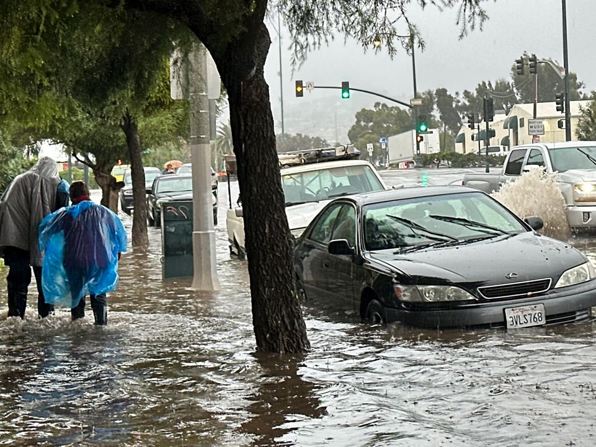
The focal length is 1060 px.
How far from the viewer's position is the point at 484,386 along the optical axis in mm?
7193

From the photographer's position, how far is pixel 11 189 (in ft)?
37.8

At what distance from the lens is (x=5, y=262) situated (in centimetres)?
1168

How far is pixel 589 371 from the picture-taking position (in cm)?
747

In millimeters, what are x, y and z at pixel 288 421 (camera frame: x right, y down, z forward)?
(-58, 1233, 6576)

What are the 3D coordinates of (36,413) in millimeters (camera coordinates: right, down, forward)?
(-1754, 1279, 7143)

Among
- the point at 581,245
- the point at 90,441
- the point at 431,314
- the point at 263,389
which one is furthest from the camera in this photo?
the point at 581,245

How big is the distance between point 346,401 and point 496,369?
1297 mm

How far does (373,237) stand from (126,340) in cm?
261

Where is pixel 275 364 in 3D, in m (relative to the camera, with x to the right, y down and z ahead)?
(-0.18, 1.13, 8.47)

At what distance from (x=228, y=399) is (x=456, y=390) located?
1.56 metres

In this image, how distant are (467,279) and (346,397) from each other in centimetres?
218

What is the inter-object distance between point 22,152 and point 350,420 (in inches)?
945

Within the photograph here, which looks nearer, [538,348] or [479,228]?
[538,348]

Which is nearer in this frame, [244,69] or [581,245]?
[244,69]

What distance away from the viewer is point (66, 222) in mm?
10921

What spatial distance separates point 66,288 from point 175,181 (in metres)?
25.8

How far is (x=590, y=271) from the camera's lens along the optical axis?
30.8ft

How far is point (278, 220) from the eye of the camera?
8.65 meters

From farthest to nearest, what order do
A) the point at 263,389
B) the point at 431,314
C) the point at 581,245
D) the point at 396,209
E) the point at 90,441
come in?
the point at 581,245, the point at 396,209, the point at 431,314, the point at 263,389, the point at 90,441

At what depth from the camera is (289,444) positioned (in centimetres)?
603

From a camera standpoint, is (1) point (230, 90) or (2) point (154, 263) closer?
(1) point (230, 90)

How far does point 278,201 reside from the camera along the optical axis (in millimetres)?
8645
